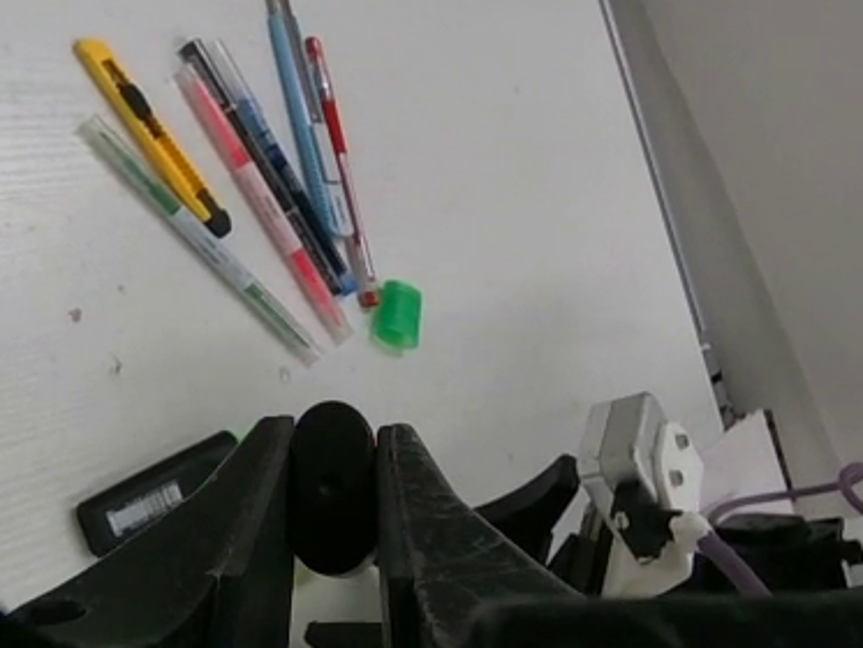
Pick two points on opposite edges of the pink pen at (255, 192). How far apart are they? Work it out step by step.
Physical size ≈ 15.4 cm
Endpoints: (181, 67), (344, 339)
Size in pixels = sqrt((344 - 181)^2 + (339 - 67)^2) = 317 px
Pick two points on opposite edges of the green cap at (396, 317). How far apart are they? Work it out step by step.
Physical size ≈ 3.6 cm
Endpoints: (396, 281), (396, 348)
Size in pixels = 348 - 281 = 67 px
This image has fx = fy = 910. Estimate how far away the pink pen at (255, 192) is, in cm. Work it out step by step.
Distance = focal length * physical size / size in pixels = 910 * 15.4 / 317 = 44.2 cm
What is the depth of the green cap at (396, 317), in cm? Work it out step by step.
Distance = focal length * physical size / size in pixels = 910 * 3.6 / 67 = 48.9 cm
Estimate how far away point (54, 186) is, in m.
0.366
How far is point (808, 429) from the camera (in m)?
0.834
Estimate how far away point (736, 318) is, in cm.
85.3
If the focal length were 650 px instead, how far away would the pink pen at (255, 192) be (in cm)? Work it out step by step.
Distance = focal length * physical size / size in pixels = 650 * 15.4 / 317 = 31.6 cm
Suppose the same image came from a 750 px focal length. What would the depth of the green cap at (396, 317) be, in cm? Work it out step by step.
Distance = focal length * physical size / size in pixels = 750 * 3.6 / 67 = 40.3 cm
